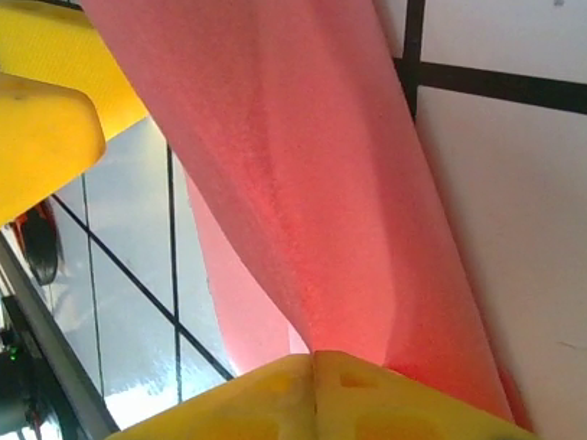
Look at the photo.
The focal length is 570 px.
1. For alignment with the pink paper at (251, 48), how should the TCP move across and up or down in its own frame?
left by 1.3 centimetres, up by 4.2 centimetres
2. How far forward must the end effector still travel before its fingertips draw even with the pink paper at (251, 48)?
~5.2 centimetres
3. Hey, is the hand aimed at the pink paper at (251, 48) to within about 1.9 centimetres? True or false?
false
